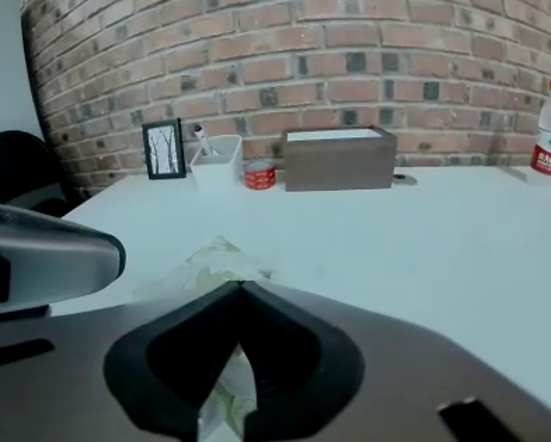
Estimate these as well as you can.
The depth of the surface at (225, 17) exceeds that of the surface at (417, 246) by 5 centimeters.
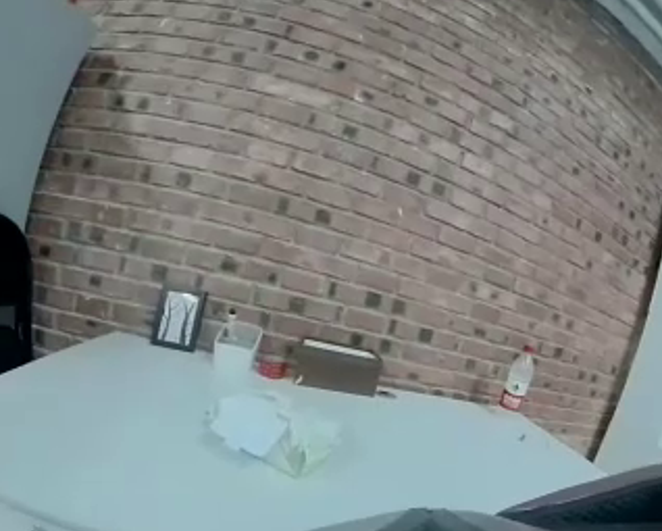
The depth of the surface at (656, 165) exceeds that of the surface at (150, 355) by 26 centimeters.
